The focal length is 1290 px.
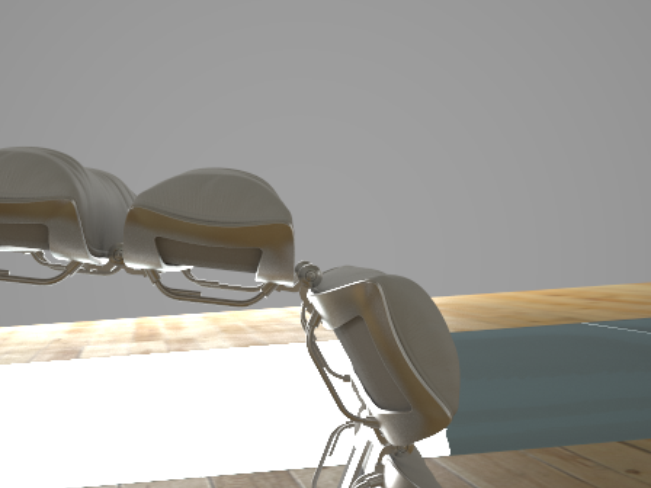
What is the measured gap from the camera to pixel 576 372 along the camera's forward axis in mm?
2948

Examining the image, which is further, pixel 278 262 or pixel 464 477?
pixel 464 477

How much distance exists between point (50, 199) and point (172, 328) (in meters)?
4.75

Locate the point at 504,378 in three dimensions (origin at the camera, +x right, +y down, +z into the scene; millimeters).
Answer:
(403, 302, 2918)

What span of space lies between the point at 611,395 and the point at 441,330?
162 cm

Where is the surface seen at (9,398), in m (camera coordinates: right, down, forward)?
(-0.77, 0.38, 3.14)

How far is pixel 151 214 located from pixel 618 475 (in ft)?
3.21

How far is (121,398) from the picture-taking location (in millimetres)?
2985

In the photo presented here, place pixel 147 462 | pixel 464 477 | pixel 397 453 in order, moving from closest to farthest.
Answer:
pixel 397 453, pixel 464 477, pixel 147 462

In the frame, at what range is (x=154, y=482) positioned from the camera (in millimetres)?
1860

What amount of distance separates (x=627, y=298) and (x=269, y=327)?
5.44ft

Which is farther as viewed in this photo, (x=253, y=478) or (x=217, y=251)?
(x=253, y=478)

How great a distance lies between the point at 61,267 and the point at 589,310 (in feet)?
13.2

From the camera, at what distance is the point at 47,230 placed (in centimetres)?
96

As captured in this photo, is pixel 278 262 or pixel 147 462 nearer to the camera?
pixel 278 262

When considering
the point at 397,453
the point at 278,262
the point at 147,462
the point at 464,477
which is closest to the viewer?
the point at 278,262

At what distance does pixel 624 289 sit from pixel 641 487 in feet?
16.8

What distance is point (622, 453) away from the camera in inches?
73.5

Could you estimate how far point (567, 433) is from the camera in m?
2.08

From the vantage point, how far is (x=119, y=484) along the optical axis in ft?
6.12

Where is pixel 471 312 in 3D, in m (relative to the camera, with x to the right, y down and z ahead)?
(0.61, 0.29, 5.45)

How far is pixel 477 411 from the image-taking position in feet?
7.87

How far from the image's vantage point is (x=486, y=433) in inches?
83.8
